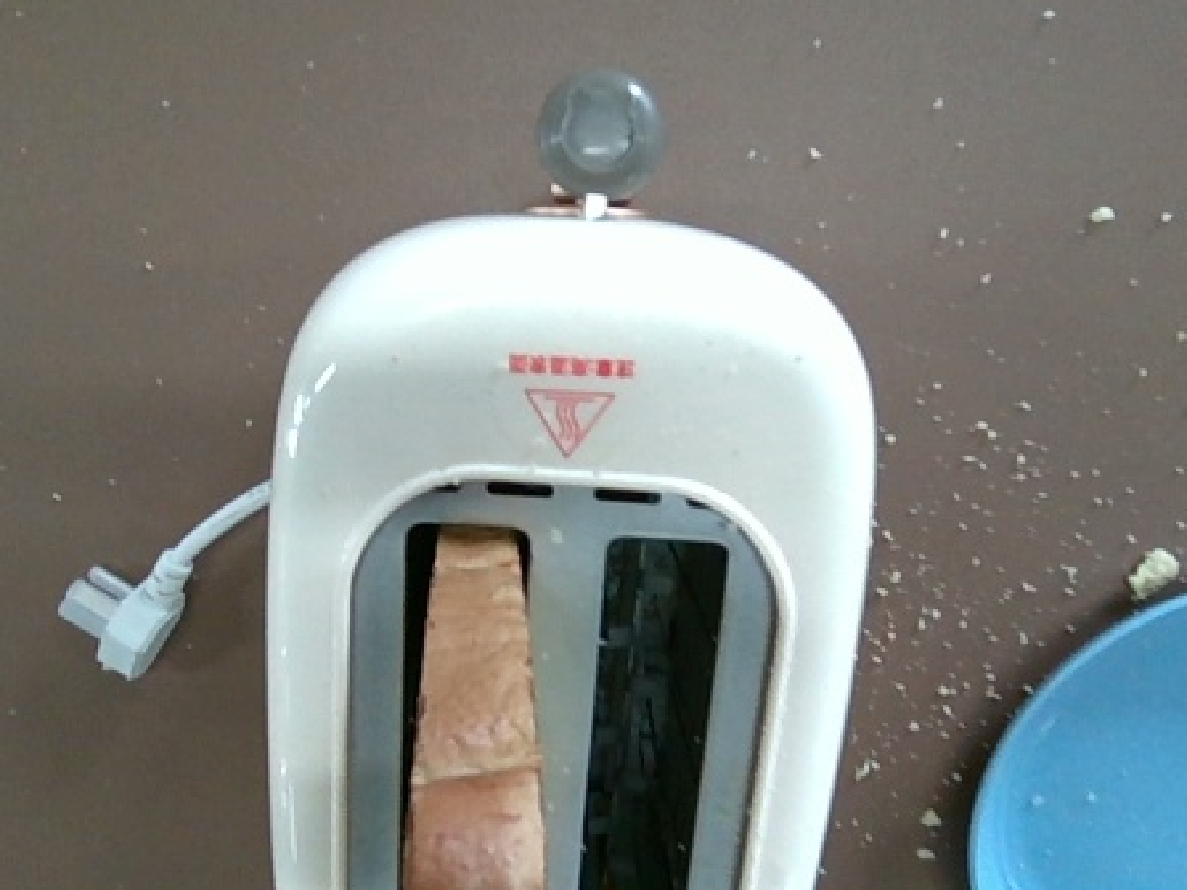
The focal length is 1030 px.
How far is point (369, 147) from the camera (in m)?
0.332
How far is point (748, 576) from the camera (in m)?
0.211
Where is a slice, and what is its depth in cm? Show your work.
Pixel: (472, 817)
Edge pixels: (409, 803), (541, 803)
Apparent span = 541 - 409 = 132 px
Physical span ≈ 2.2 cm
Distance from the camera = focal length * physical span / apparent span = 1030 * 2.2 / 132 = 17.2 cm
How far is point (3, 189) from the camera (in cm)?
33.8
